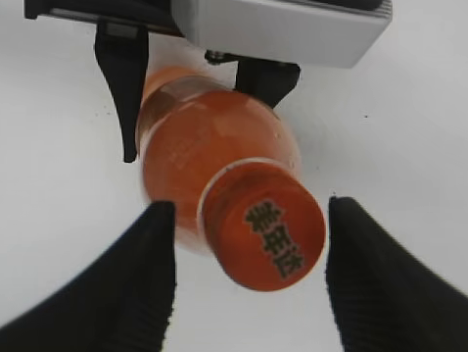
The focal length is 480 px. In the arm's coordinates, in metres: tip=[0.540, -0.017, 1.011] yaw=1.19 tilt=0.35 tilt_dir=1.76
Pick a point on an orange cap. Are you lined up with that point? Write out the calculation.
Orange cap: at (262, 220)
Where the gripper would land: (255, 238)
Error right in the image ≈ 0.000 m
Error up in the image ≈ 0.009 m
Image right, in the arm's axes = (cos(yaw), sin(yaw)) = (cos(1.19), sin(1.19)) = (0.372, 0.928)
Image up, in the arm's axes = (-sin(yaw), cos(yaw)) = (-0.928, 0.372)
Move = error right · image right + error up · image up = 0.000 · (0.372, 0.928) + 0.009 · (-0.928, 0.372) = (-0.008, 0.003) m
New position = tip + move = (0.540, -0.017) + (-0.008, 0.003) = (0.532, -0.014) m
Distance to move = √((-0.008)² + 0.003²) = 0.009 m
Lined up (within 0.02 m)? 0.009 < 0.02, so yes
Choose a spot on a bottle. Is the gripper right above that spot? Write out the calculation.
Bottle: at (219, 156)
Where the gripper would land: (255, 238)
Error right in the image ≈ -0.004 m
Error up in the image ≈ 0.017 m
Image right, in the arm's axes = (cos(yaw), sin(yaw)) = (cos(1.19), sin(1.19)) = (0.372, 0.928)
Image up, in the arm's axes = (-sin(yaw), cos(yaw)) = (-0.928, 0.372)
Move = error right · image right + error up · image up = -0.004 · (0.372, 0.928) + 0.017 · (-0.928, 0.372) = (-0.017, 0.003) m
New position = tip + move = (0.540, -0.017) + (-0.017, 0.003) = (0.523, -0.014) m
Distance to move = √((-0.017)² + 0.003²) = 0.017 m
Lined up (within 0.02 m)? 0.017 < 0.02, so yes
